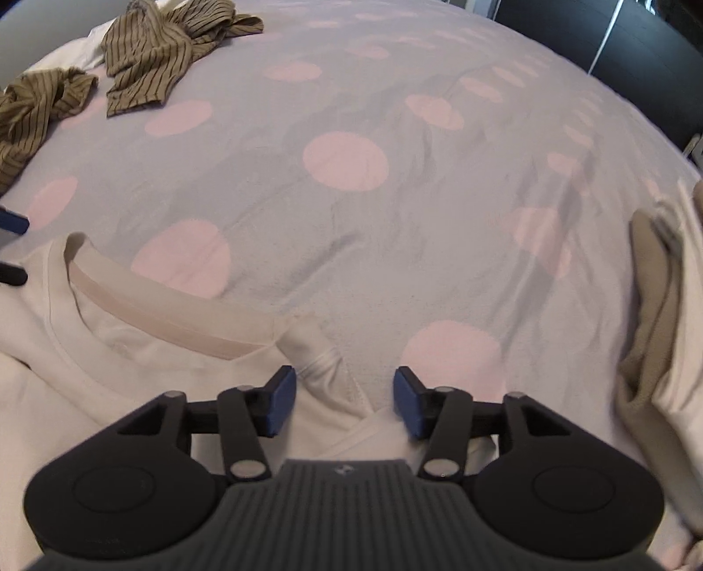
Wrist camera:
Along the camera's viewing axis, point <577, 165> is 312 millimeters out.
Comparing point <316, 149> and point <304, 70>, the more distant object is point <304, 70>.
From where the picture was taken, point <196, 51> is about 331 millimeters away.
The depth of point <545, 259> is 222 millimeters.
